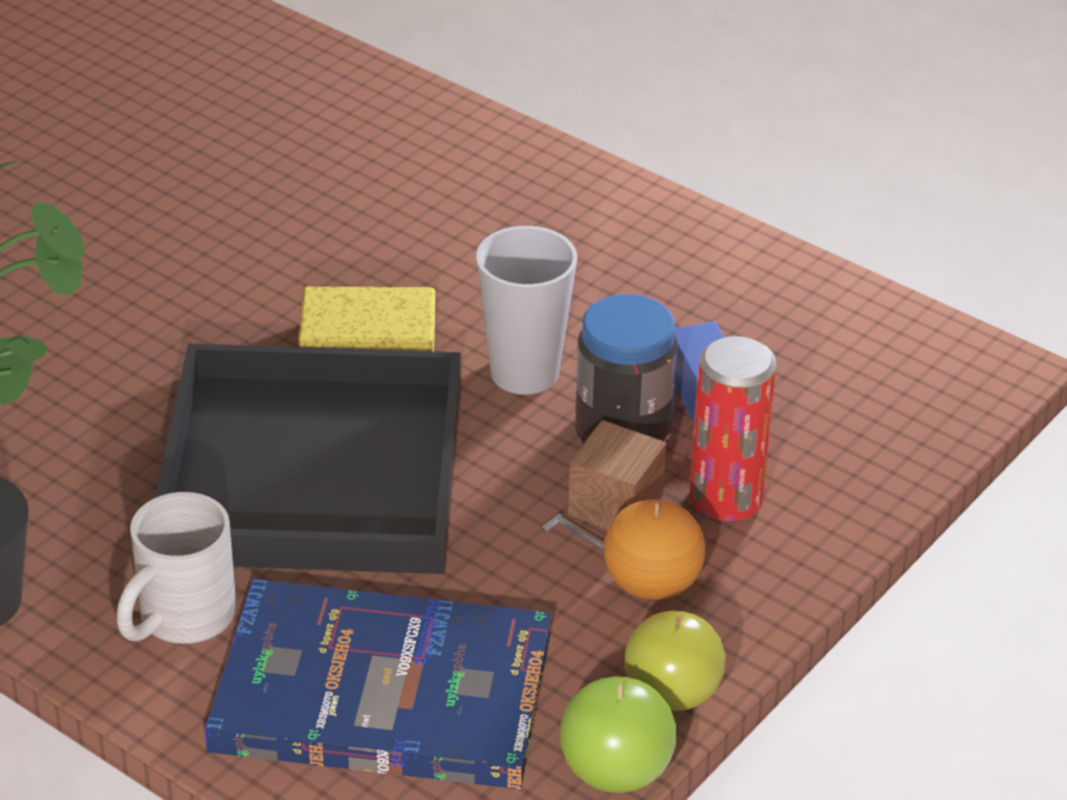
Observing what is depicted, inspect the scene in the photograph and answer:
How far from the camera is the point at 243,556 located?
1.806 m

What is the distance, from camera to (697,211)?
84.28 inches

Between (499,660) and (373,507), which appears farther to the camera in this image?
(373,507)

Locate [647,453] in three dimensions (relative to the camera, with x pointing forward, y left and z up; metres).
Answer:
(1.834, -0.080, -0.038)

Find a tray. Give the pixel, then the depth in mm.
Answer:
(320,453), 1900 mm

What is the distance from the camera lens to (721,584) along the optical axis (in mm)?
1807

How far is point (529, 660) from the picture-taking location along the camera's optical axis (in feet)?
5.644

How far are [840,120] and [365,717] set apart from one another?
188.6 cm

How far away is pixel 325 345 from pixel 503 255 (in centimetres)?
15.0

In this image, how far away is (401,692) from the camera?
5.566 feet

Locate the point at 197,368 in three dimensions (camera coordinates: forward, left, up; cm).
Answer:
(195.9, 25.3, 2.4)

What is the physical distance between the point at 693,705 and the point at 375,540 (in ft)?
0.838

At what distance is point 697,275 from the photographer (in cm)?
207.5

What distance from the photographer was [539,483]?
188.4 cm

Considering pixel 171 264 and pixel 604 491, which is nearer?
pixel 604 491

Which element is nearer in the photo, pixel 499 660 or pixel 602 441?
pixel 499 660

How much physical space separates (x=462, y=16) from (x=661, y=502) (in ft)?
6.261

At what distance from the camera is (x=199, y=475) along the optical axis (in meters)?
1.881

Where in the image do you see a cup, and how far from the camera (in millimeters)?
[525,304], 1892 millimeters
